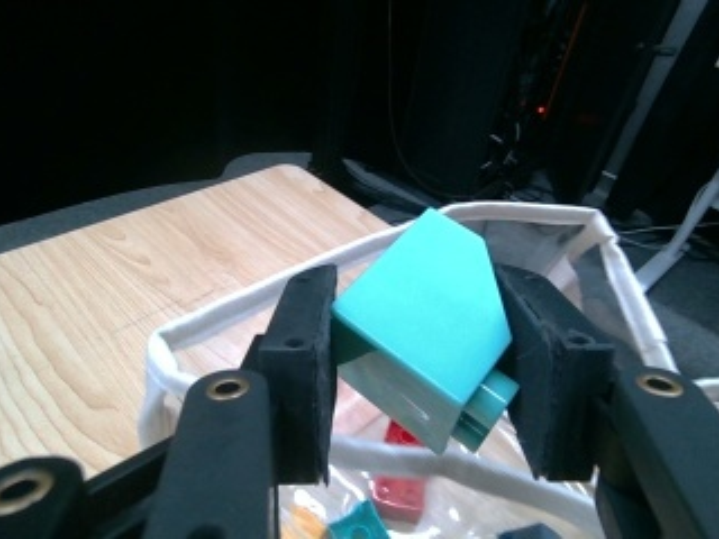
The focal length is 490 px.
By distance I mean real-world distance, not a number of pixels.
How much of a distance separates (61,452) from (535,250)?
1.065ft

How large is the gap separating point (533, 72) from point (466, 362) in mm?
2046

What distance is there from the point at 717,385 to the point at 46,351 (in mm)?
434

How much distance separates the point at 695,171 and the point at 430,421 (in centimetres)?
207.4

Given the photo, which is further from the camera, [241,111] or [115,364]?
[241,111]

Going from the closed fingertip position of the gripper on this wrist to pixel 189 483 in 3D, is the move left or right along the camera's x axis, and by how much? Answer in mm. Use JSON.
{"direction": "left", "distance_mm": 30}

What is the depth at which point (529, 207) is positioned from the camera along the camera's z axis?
22.9 centimetres

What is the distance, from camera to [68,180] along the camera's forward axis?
127.2 cm

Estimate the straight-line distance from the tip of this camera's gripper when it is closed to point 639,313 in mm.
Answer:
148

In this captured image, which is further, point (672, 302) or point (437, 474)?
point (672, 302)

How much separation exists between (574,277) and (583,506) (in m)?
0.158

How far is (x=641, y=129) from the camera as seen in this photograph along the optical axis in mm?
1813

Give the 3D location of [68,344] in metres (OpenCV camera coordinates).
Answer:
(-0.230, 0.060, 0.391)

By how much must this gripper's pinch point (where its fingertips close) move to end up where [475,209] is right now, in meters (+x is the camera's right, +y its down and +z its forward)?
(0.041, -0.034, 0.110)

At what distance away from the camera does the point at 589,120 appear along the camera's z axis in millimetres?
1844

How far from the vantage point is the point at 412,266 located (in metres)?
0.101

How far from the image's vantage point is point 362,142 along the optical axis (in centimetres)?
170.6

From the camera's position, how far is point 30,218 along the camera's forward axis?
4.261 ft

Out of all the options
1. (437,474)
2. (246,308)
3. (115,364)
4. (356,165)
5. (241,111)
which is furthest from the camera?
(356,165)

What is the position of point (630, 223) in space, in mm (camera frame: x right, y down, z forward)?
(1092, -186, 1929)

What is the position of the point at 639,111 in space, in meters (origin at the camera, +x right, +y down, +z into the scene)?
(1.062, -0.602, 1.811)

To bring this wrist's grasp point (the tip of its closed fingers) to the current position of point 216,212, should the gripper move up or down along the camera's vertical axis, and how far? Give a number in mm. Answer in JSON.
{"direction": "up", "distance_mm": 71}

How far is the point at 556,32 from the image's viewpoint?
1.803 m

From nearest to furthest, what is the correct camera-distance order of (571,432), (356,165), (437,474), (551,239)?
(571,432)
(437,474)
(551,239)
(356,165)

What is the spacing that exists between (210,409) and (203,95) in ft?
4.901

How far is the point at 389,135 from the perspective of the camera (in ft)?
5.446
